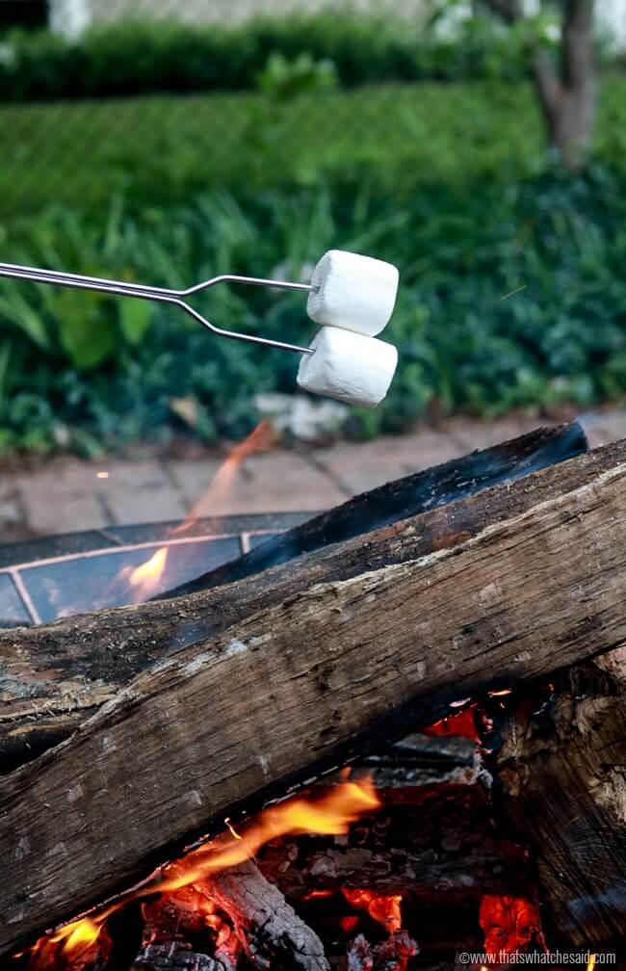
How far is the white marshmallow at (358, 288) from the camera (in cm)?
95.8
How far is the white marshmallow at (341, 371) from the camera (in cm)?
95.6
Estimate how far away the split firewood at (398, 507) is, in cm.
109.8
